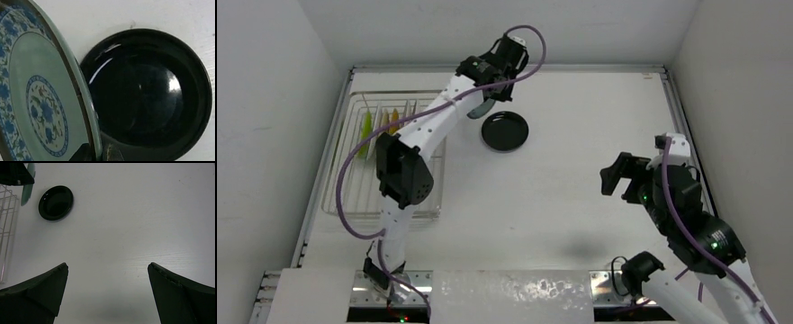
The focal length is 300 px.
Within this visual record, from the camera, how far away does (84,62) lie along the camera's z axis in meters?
0.322

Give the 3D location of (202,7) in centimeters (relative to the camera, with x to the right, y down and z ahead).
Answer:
(10.0, -7.7, 32.1)

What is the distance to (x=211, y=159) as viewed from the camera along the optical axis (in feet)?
1.045

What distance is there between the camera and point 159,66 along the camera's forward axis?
0.319 meters

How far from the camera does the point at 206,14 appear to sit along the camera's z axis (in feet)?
1.051

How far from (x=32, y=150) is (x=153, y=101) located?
0.505ft

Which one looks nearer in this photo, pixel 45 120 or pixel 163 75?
pixel 45 120

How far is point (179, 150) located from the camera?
0.308 metres

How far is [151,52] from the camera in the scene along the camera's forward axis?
31.7 cm

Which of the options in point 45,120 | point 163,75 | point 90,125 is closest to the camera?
point 90,125

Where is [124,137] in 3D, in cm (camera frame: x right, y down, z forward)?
(1.8, 6.3, 32.5)

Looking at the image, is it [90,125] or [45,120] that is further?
[45,120]

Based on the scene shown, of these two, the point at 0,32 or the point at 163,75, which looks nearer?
the point at 0,32

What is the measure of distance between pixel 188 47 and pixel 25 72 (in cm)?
17.7

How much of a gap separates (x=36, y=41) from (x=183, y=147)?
0.656 ft

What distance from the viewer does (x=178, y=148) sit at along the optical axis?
12.14 inches

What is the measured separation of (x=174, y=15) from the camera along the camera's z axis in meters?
0.325

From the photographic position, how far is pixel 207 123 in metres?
0.304

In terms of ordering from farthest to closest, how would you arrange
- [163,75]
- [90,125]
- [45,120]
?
[163,75], [45,120], [90,125]

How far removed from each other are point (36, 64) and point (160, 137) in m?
0.181

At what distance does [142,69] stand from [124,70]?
20 millimetres

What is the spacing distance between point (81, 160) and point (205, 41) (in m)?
0.247

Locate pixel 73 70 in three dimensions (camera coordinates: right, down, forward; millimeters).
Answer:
(-16, -5, 134)
